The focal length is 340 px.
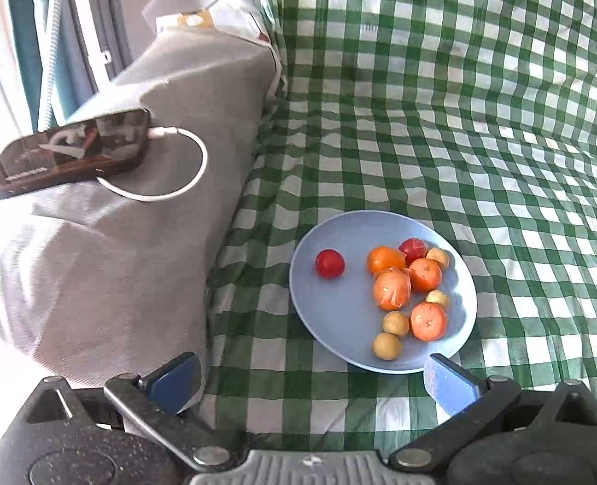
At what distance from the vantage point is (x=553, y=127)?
559 millimetres

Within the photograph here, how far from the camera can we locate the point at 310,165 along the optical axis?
0.466m

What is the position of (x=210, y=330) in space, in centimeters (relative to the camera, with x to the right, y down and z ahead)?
(-8.0, 7.8, 29.6)

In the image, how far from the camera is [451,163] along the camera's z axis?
0.486 metres

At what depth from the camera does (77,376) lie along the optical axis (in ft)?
0.505

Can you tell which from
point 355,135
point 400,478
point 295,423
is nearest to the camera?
point 400,478

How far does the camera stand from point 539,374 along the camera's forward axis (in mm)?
273

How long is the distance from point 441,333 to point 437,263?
0.078 metres

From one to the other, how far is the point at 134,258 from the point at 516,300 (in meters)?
0.384

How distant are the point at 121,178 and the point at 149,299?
0.305ft

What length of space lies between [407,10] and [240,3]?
11.68 inches

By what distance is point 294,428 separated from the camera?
249 mm

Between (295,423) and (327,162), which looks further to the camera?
(327,162)

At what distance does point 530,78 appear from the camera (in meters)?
0.518

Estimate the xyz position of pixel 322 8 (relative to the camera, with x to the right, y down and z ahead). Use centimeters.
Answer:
(3.7, -42.0, 50.6)

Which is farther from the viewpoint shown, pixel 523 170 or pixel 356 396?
pixel 523 170

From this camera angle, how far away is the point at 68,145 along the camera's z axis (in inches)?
8.76

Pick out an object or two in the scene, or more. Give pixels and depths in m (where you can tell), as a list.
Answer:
- white charging cable [205, 159]
- grey cushion [108, 261]: 0.193 m
- dark phone [69, 153]: 0.217 m
- green checked cloth [509, 150]: 0.530 m
- light blue plate [343, 316]: 0.314 m
